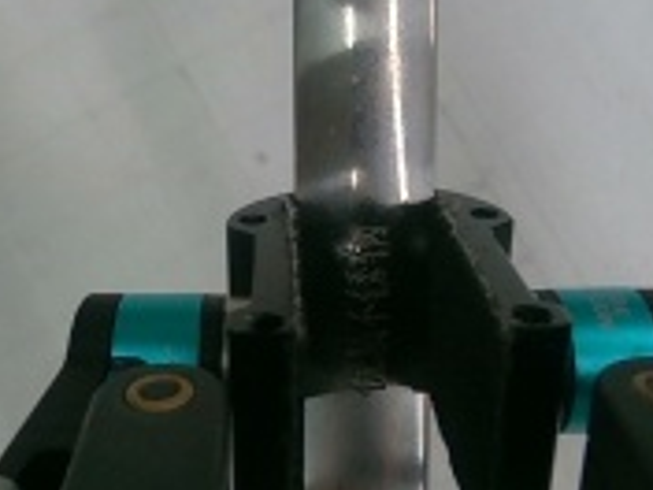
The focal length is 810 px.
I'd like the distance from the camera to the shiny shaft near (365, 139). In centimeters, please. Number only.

10.2

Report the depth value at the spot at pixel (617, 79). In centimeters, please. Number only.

19.1

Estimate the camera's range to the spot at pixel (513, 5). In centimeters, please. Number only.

19.2

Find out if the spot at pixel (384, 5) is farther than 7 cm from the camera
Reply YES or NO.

YES

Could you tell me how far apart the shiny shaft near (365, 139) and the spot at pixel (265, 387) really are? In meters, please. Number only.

0.040

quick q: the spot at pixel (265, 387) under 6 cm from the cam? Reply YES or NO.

NO

